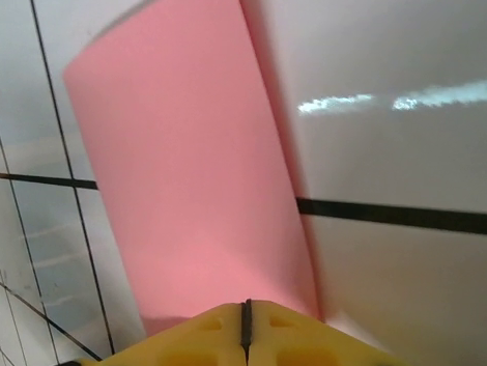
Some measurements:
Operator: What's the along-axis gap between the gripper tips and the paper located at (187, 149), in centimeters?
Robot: about 4.3cm
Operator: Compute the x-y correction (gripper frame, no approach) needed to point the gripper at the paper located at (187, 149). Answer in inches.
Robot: 0.7in left / 1.0in up
